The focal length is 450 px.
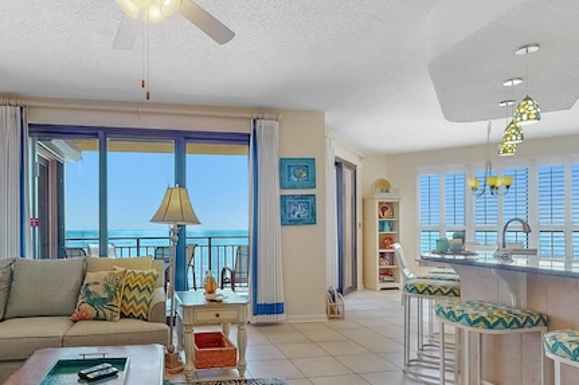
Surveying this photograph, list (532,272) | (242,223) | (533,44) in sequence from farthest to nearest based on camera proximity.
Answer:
(242,223) > (533,44) > (532,272)

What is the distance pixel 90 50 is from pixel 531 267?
3.50 m

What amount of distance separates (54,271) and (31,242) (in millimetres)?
1623

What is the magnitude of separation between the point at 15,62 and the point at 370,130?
4.65 metres

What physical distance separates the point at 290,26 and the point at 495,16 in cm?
132

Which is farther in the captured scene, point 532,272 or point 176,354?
point 176,354

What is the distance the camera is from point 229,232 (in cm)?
633

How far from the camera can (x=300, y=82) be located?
180 inches

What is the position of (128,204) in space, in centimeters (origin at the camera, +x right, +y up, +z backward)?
(-196, -15, -531)

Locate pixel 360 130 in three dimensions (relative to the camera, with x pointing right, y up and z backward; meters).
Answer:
(1.05, 0.91, -6.81)

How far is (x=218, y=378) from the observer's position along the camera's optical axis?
3329 millimetres

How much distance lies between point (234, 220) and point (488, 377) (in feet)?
11.9

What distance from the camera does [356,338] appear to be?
4.59m

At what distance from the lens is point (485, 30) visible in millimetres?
2901

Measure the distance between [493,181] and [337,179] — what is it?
7.77 feet

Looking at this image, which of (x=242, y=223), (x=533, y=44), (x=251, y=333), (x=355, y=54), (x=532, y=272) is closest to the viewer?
(x=532, y=272)

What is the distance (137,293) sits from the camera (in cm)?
330

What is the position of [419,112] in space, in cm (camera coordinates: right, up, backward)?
(162, 100, -578)

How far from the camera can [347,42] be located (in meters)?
3.61

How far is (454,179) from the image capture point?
27.1ft

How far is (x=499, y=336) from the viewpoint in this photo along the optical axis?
8.89ft

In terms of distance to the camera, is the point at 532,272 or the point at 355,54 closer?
the point at 532,272
